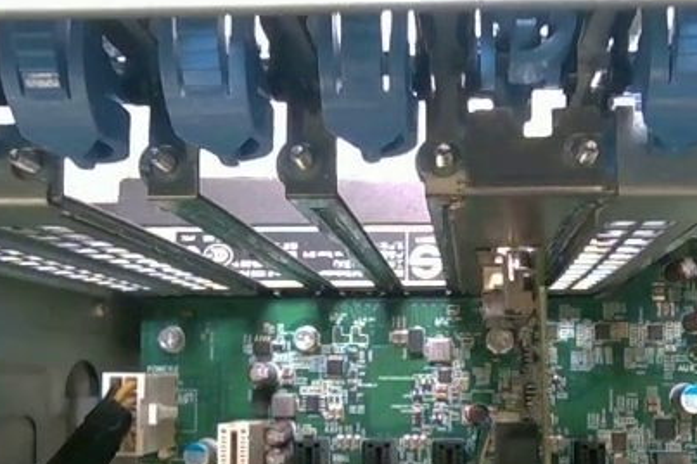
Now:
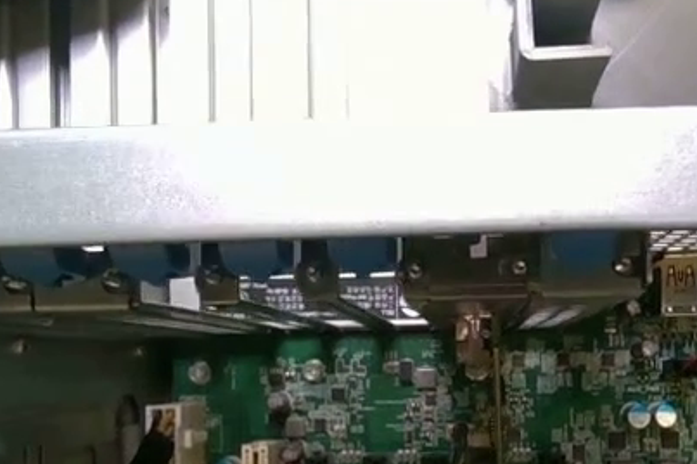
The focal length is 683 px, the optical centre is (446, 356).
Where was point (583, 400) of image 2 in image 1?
[625, 380]
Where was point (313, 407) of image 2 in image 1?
[306, 382]
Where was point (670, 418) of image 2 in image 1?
out of view
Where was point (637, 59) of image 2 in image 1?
out of view
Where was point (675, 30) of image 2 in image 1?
out of view
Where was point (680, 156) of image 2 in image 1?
out of view
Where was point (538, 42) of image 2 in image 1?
out of view
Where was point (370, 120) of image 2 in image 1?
out of view
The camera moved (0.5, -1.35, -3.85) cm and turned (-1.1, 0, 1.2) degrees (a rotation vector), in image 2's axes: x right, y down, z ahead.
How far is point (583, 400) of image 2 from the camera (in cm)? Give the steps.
Match in image 1: (625, 380)
Lens distortion: small
With the camera's turn undone = (625, 380) rotated by (1.1, 0, -1.2) degrees = (625, 363)
Disparity in x = 625 - 583 = 42 px
Pixels from centre = 625 - 446 = 179 px
Depth = (focal length × move right - pixels from centre × move ahead) / disparity = (683 × 0.5 - 179 × (-3.85)) / 42 = (341.5 - (-689.15)) / 42 = 1030.65 / 42 = 24.5 cm
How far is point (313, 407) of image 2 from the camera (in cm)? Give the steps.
Match in image 1: (306, 382)
Lens distortion: small
With the camera's turn undone = (306, 382) rotated by (1.1, 0, -1.2) degrees = (307, 372)
Disparity in y = 372 - 407 = -35 px
Pixels from centre = 372 - 356 = 16 px
Depth = (focal length × move down - pixels from centre × move ahead) / disparity = (683 × (-1.35) - 16 × (-3.85)) / (-35) = (-922.05 - (-61.6)) / (-35) = -860.45 / (-35) = 24.6 cm
